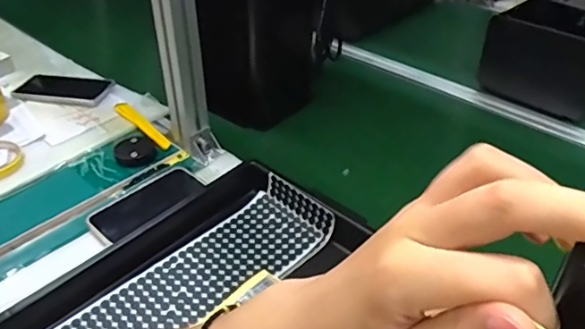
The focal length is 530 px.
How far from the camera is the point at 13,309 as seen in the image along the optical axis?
521 millimetres

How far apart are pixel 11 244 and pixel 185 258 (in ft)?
0.752

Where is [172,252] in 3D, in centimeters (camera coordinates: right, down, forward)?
(-14.1, 10.3, 62.3)

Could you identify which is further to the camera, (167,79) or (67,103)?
(67,103)

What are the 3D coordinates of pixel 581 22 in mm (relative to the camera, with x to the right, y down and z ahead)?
(525, -257, 955)

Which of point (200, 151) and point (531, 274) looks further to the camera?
point (200, 151)

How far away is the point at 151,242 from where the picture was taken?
61.3 centimetres

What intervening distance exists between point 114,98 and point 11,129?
167 mm

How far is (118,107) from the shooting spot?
87.5cm

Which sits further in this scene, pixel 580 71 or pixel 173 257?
pixel 580 71

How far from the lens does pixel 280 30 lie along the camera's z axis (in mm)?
821

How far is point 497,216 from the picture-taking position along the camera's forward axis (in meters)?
0.164

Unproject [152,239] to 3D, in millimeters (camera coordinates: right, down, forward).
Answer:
(-161, 86, 612)

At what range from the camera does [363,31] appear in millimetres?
1112

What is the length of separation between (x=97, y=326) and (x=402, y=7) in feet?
3.043

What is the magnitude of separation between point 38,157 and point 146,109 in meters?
0.189

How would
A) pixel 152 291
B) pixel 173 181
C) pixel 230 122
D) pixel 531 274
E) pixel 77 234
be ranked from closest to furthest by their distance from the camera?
1. pixel 531 274
2. pixel 152 291
3. pixel 77 234
4. pixel 173 181
5. pixel 230 122

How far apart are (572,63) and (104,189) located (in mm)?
796

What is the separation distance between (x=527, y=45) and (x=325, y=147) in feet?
1.360

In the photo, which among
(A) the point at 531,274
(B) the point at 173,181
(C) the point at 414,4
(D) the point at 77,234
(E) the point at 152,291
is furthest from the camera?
(C) the point at 414,4

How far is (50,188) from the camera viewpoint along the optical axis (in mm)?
748

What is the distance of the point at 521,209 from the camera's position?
16.1cm

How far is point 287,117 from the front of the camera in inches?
35.75
